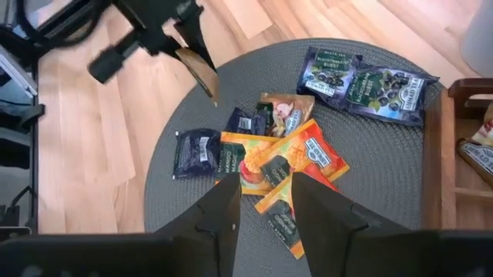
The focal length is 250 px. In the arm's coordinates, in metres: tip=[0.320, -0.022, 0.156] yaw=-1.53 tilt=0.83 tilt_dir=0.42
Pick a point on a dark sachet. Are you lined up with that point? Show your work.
Dark sachet: pixel (197, 141)
Spot straight below the gripper: (316, 217)
Error right in the picture ≈ -0.139 m
Error up in the picture ≈ 0.098 m
Picture right, in the arm's axes = (cos(yaw), sin(yaw)) = (cos(-1.53), sin(-1.53)) = (0.041, -0.999)
Picture up, in the arm's axes = (-sin(yaw), cos(yaw)) = (0.999, 0.041)
Move = error right * picture right + error up * picture up = -0.139 * (0.041, -0.999) + 0.098 * (0.999, 0.041) = (0.092, 0.143) m
Target = tip + move = (0.320, -0.022) + (0.092, 0.143) = (0.412, 0.121) m
Distance to move = sqrt(0.092^2 + 0.143^2) = 0.170 m
Lined up (within 0.02 m)? 0.170 >= 0.02, so no
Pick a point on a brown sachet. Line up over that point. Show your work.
Brown sachet: pixel (476, 153)
Spot straight below the gripper: (316, 217)
Error right in the picture ≈ 0.132 m
Error up in the picture ≈ 0.041 m
Picture right, in the arm's axes = (cos(yaw), sin(yaw)) = (cos(-1.53), sin(-1.53)) = (0.041, -0.999)
Picture up, in the arm's axes = (-sin(yaw), cos(yaw)) = (0.999, 0.041)
Move = error right * picture right + error up * picture up = 0.132 * (0.041, -0.999) + 0.041 * (0.999, 0.041) = (0.046, -0.130) m
Target = tip + move = (0.320, -0.022) + (0.046, -0.130) = (0.366, -0.152) m
Distance to move = sqrt(0.046^2 + (-0.130)^2) = 0.138 m
Lined up to begin with (within 0.02 m)? 0.138 >= 0.02, so no
